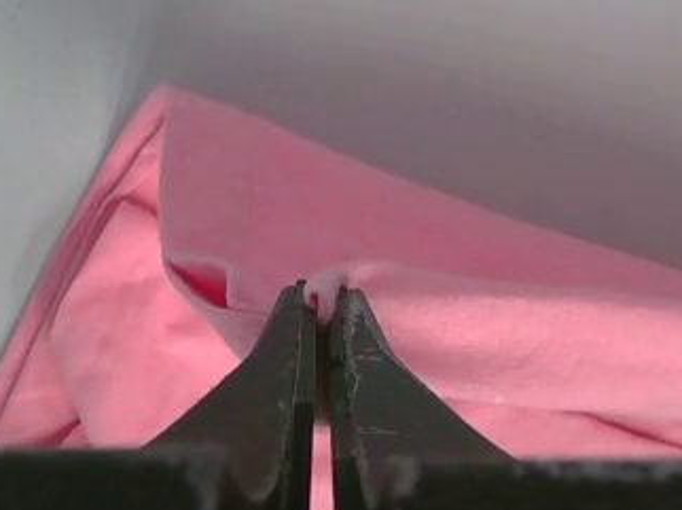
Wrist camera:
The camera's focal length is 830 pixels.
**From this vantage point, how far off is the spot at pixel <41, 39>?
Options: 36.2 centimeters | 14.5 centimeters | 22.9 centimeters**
22.9 centimeters

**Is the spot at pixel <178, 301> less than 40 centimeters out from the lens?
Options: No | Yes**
Yes

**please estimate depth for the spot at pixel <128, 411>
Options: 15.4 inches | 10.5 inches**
10.5 inches

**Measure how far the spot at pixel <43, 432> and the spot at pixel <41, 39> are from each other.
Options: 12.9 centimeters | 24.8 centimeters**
12.9 centimeters

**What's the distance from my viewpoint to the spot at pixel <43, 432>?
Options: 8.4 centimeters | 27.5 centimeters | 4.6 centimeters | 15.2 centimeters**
27.5 centimeters

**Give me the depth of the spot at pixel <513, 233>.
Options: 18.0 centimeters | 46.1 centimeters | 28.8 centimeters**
28.8 centimeters

